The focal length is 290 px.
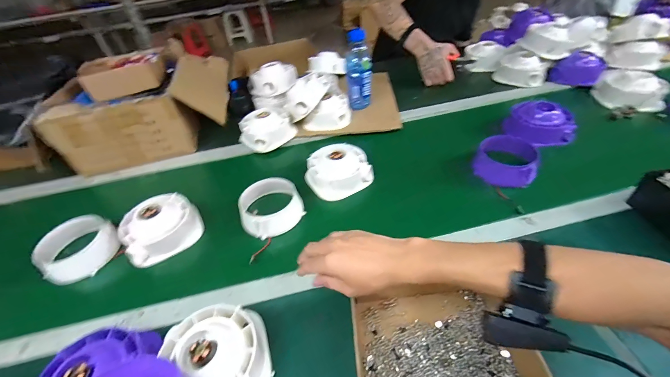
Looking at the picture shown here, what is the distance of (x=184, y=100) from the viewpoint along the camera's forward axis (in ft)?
2.35

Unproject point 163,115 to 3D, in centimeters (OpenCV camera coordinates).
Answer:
(-41.8, -17.8, 71.2)

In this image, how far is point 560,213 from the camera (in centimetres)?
53.3

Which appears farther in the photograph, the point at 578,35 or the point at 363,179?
the point at 578,35

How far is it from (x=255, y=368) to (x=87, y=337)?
24.2 centimetres

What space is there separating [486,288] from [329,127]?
2.019 ft

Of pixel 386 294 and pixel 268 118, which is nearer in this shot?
pixel 386 294

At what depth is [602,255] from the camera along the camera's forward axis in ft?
0.87

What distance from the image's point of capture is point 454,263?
304mm

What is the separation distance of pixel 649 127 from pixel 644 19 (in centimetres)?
47.2

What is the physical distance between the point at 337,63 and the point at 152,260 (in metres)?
0.83

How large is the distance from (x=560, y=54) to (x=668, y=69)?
0.41 m

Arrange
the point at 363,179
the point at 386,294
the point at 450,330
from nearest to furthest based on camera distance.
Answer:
the point at 450,330 < the point at 386,294 < the point at 363,179

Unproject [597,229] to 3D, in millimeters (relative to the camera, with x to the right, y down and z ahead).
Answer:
(453, 70, 504)

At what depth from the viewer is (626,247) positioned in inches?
19.48

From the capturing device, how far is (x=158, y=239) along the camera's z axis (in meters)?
0.57

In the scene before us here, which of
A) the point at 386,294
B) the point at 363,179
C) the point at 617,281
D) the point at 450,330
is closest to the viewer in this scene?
the point at 617,281

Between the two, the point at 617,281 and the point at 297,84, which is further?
the point at 297,84

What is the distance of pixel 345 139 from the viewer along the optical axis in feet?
2.85

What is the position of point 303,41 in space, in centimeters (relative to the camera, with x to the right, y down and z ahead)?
(-18.0, -84.6, 168.3)

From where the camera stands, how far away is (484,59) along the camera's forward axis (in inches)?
40.19

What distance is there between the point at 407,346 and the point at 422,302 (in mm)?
69

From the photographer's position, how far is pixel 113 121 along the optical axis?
0.70m
